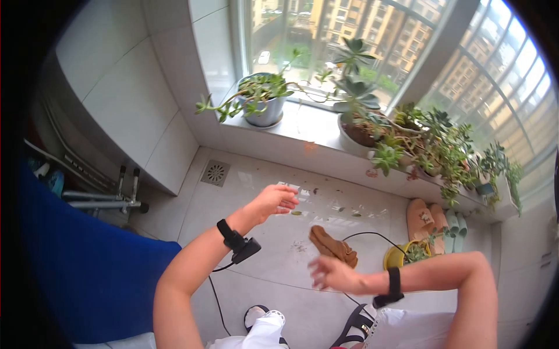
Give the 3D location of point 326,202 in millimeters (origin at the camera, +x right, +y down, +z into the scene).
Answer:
(119, 76, 680)

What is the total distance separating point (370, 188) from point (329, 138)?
28.3 cm

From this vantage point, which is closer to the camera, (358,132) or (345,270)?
(345,270)

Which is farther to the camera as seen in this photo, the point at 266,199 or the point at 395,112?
the point at 395,112

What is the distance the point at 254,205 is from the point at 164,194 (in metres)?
0.506

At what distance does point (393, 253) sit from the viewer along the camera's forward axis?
594 mm

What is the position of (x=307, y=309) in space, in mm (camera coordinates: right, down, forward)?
(41, 416, 483)

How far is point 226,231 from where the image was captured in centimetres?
32.2

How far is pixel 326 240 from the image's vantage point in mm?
585

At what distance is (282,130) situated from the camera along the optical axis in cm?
58.6

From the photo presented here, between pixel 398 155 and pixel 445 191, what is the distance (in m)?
0.268

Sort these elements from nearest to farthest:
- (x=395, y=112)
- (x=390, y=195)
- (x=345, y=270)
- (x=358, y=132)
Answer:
(x=345, y=270)
(x=358, y=132)
(x=395, y=112)
(x=390, y=195)

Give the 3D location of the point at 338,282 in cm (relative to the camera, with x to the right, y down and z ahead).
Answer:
(8.4, 19.3, 30.4)

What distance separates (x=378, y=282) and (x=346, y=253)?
0.299 m

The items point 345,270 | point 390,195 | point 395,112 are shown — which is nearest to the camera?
point 345,270

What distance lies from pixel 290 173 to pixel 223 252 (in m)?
0.437

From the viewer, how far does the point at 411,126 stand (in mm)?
503

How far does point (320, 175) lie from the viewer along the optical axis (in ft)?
2.288

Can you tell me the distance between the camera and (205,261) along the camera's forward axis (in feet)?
0.936

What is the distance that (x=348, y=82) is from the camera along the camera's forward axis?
0.778 ft

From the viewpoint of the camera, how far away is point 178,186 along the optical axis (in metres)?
0.621

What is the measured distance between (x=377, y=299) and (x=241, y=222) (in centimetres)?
33.0

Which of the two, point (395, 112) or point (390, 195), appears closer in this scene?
point (395, 112)
